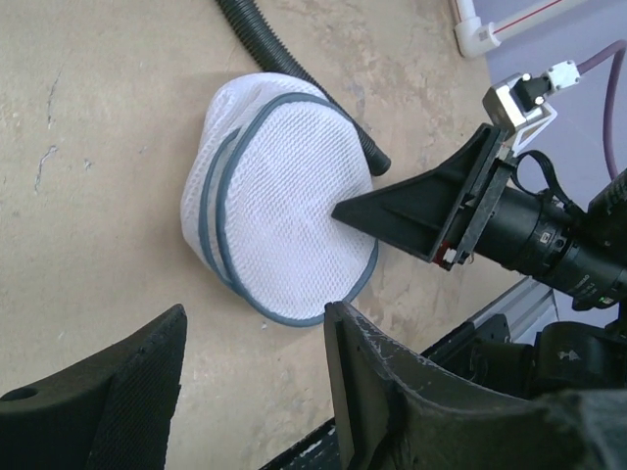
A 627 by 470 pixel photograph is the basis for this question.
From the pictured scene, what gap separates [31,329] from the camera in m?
0.21

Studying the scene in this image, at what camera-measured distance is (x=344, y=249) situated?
0.34 meters

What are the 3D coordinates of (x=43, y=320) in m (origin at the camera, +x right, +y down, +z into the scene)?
(-0.147, 0.047, 0.217)

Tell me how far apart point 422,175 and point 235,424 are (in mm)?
218

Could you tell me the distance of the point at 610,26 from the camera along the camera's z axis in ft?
1.94

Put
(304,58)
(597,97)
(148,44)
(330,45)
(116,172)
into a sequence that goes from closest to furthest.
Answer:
(116,172), (148,44), (304,58), (330,45), (597,97)

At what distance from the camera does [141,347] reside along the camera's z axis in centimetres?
9.7

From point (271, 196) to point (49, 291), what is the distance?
0.469ft

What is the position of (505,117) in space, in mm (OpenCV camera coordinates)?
(141, -87, 321)

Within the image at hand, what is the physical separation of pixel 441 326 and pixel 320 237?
24.0 cm

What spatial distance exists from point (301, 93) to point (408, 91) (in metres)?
0.26

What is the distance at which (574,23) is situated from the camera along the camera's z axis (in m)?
0.62

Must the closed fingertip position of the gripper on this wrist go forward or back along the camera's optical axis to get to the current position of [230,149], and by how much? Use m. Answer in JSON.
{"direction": "forward", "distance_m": 0.097}

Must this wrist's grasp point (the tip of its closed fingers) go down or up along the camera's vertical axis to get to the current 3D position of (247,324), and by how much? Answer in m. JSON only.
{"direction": "down", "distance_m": 0.040}

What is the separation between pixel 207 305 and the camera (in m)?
0.29

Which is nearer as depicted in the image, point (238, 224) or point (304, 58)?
point (238, 224)

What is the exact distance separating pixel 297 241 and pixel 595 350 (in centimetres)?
31.2

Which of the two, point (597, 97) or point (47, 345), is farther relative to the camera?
point (597, 97)

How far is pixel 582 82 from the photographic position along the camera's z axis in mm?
625

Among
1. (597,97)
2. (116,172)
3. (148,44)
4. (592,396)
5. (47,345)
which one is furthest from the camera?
(597,97)

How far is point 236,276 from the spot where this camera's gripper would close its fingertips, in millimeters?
105

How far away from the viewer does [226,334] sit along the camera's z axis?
0.965 feet

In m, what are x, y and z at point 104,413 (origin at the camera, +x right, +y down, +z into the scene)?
(-0.039, 0.033, 0.074)

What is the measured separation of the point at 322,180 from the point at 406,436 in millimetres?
258

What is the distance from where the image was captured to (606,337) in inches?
16.33

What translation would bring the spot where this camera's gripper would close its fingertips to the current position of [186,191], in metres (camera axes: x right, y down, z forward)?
(-0.059, -0.053, 0.104)

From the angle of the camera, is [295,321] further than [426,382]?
Yes
